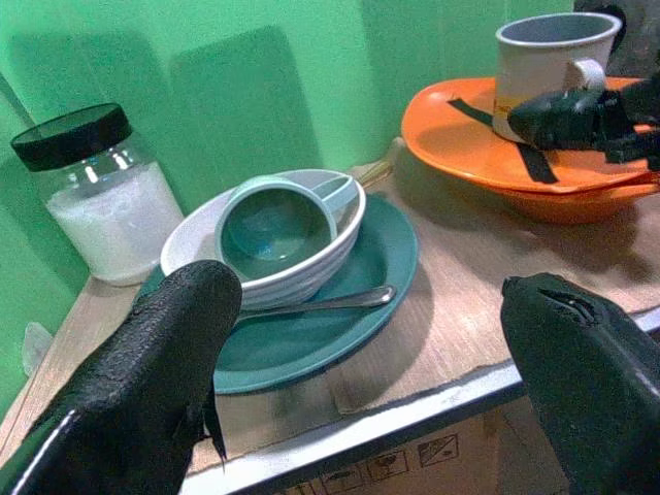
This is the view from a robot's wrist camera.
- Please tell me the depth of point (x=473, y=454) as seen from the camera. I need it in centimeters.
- Around 48.8 centimeters
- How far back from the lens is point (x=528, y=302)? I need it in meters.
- Around 0.086 meters
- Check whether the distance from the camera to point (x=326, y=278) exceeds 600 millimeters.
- Nope
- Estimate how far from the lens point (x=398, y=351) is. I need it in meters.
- Around 0.257 meters
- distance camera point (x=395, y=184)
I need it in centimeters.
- Around 43.1 centimeters
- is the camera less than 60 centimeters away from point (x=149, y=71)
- Yep
